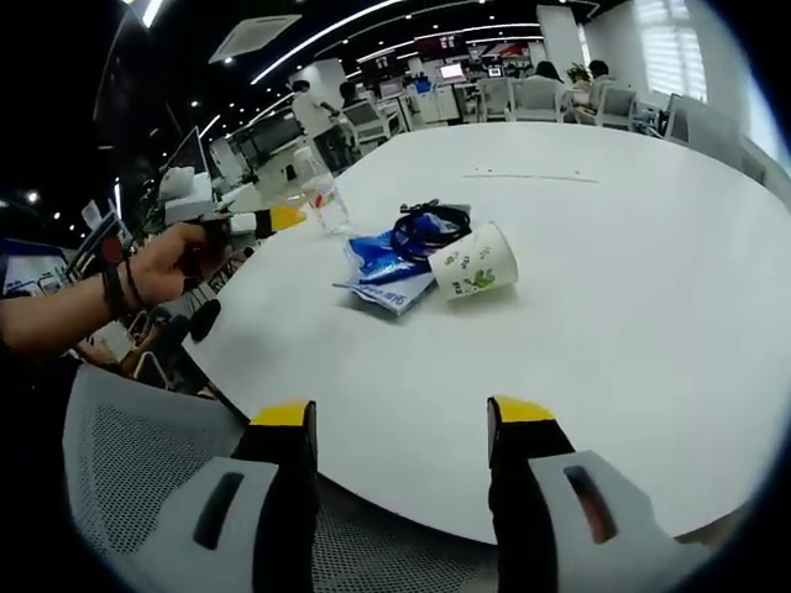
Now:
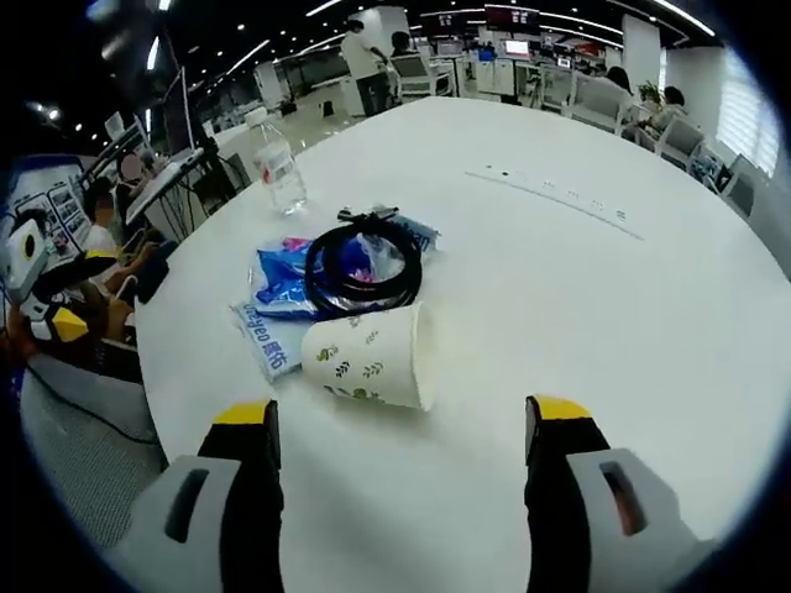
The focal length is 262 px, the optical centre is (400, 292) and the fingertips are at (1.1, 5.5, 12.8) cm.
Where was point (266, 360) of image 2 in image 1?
[390, 302]
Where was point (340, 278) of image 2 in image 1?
[423, 240]
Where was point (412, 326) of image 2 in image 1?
[496, 227]
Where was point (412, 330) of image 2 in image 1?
[497, 229]
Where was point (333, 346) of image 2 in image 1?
[454, 252]
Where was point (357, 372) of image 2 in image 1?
[476, 258]
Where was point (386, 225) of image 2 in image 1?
[437, 207]
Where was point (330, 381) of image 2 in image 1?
[458, 276]
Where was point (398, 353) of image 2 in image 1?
[496, 240]
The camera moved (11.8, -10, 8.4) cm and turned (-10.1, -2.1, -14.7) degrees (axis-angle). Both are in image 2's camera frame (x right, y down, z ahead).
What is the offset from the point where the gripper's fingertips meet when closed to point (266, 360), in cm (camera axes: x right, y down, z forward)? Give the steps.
In image 1: (390, 302)
Lens distortion: too large to triangulate
Estimated depth ≈ 19.9 cm
Right of the camera ≈ -11.5 cm
Down from the camera ≈ 5.9 cm
From the fingertips = (right, down, depth) − fingertips = (-11.5, 5.9, 19.9) − (1.1, 5.5, 12.8) = (-12.6, 0.4, 7.1) cm
Between the fingers? no
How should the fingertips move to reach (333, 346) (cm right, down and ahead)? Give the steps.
In image 1: (454, 252)
Lens distortion: small
With the camera's turn undone = (454, 252) rotated by (10.1, 2.1, 14.7) degrees = (481, 220)
Shift in x = 481 − 333 = 148 px
Pixels from centre = 481 − 400 = 81 px
Depth = (focal length × move right − pixels from centre × move ahead) ÷ shift = (262 × 11.8 − 81 × 8.4) ÷ 148 = (3091.6 − 680.4) ÷ 148 = 2411.2 ÷ 148 = 16.3 cm
Right of the camera ≈ -4.3 cm
Down from the camera ≈ 3.5 cm
From the fingertips = (right, down, depth) − fingertips = (-4.3, 3.5, 16.3) − (1.1, 5.5, 12.8) = (-5.4, -2.0, 3.5) cm
Between the fingers? no
